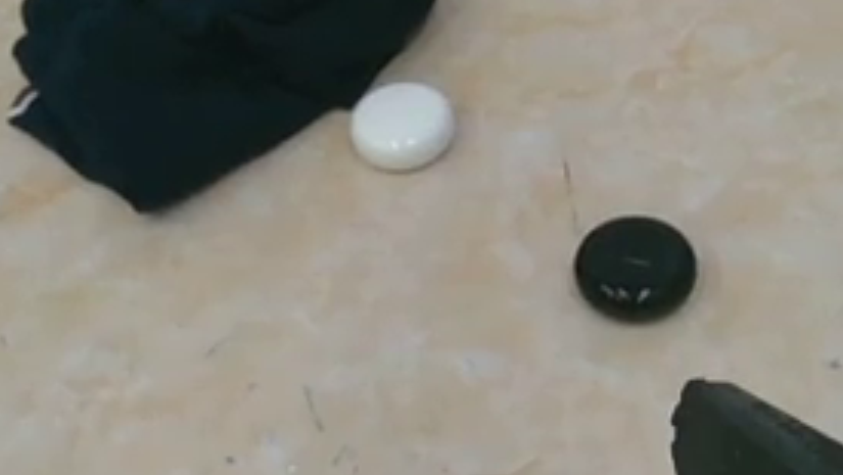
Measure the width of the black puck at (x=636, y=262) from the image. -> 4.8cm
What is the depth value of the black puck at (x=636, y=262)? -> 48.5cm
